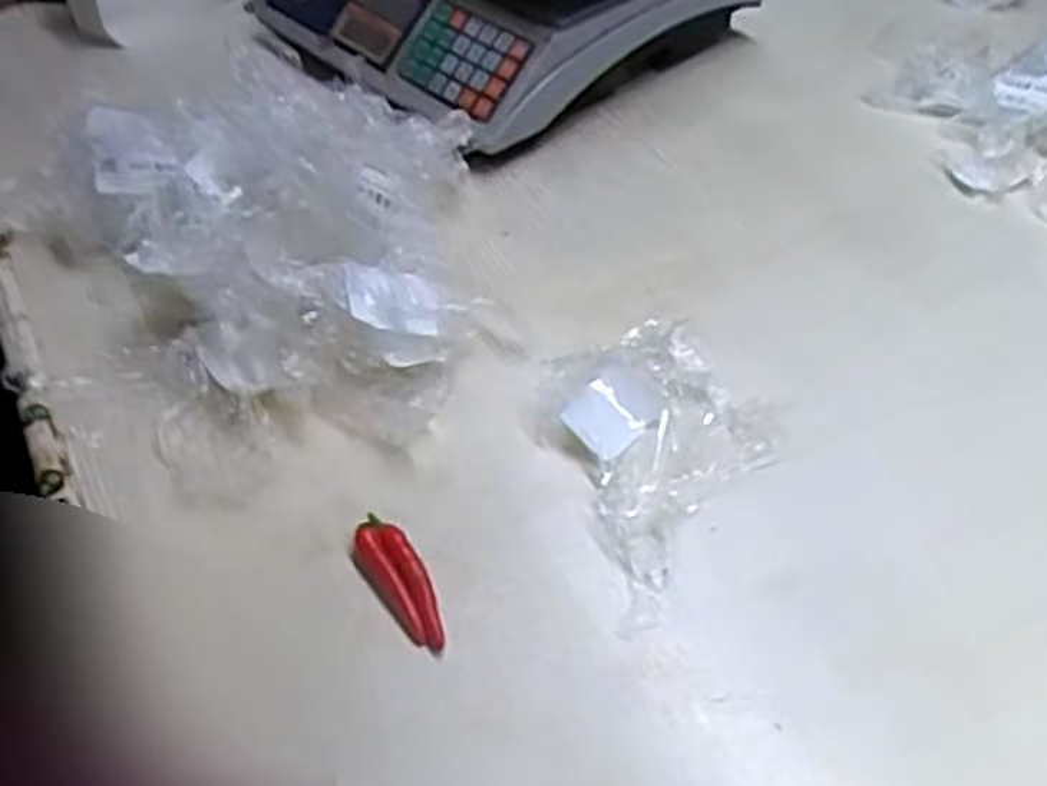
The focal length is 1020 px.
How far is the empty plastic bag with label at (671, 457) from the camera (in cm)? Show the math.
Edge pixels: (546, 371), (655, 622)
Physical size ≈ 15.0 cm
Size in the image = √((655 − 546)² + (622 − 371)²) = 274 px
Depth = focal length × physical size / size in the image = 1020 × 15.0 / 274 = 55.8 cm
